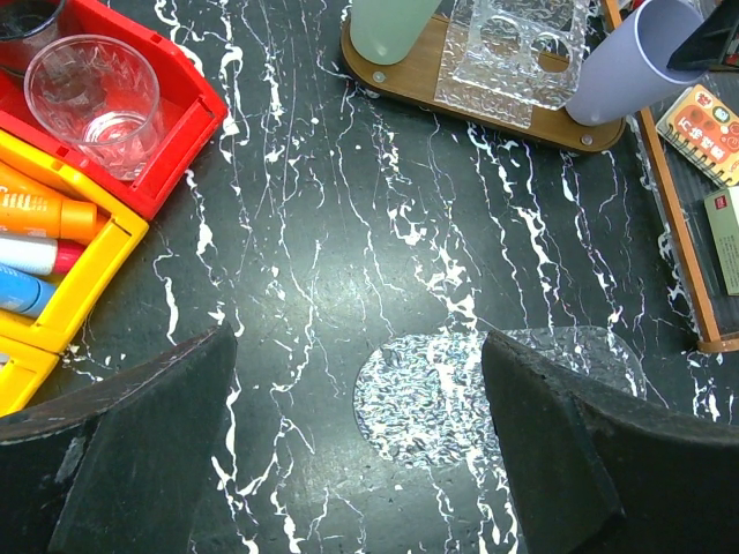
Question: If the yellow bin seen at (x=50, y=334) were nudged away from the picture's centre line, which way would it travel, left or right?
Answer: left

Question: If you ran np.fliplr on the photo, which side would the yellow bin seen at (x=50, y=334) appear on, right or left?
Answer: right

